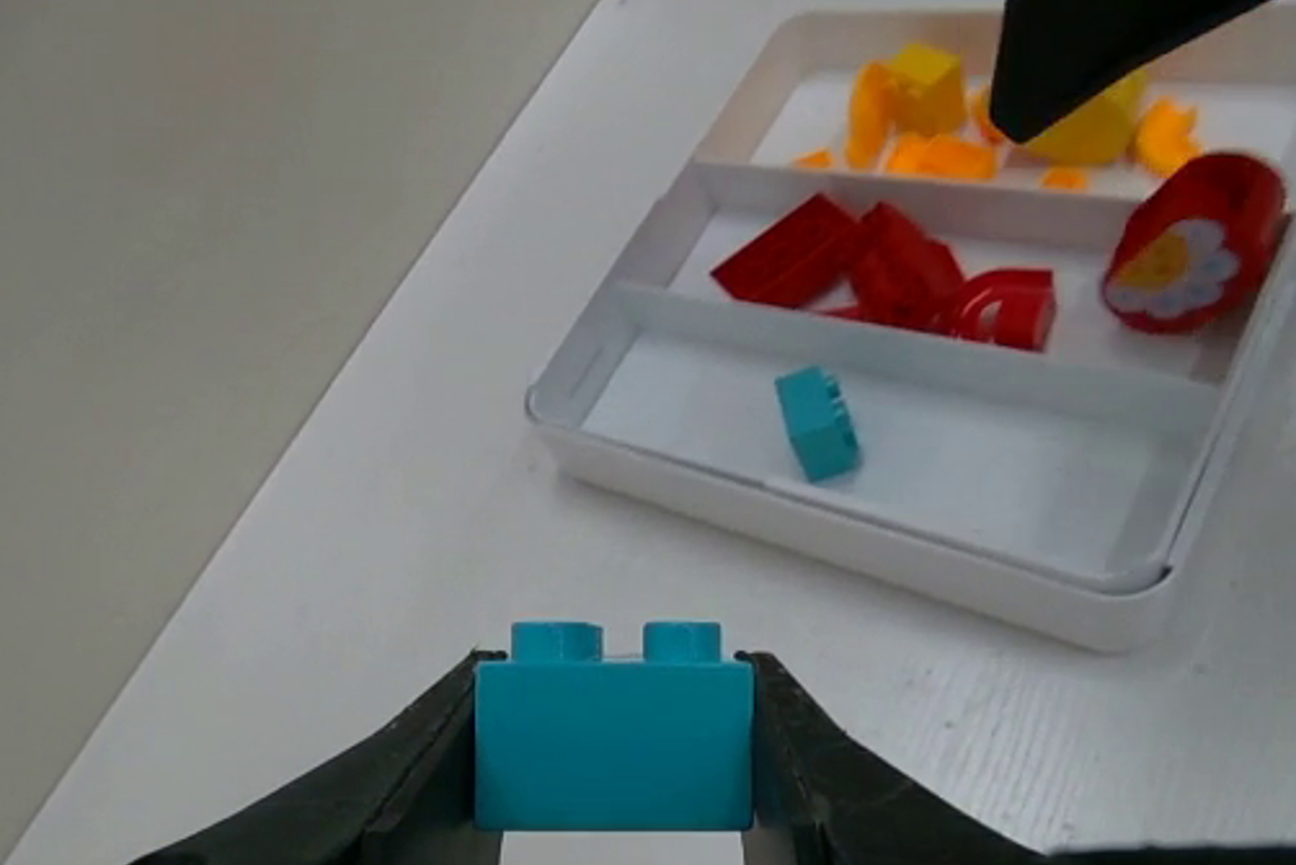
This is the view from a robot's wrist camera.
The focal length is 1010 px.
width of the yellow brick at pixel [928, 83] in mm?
Approximately 31 millimeters.
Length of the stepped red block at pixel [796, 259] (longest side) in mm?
Approximately 58 millimeters.
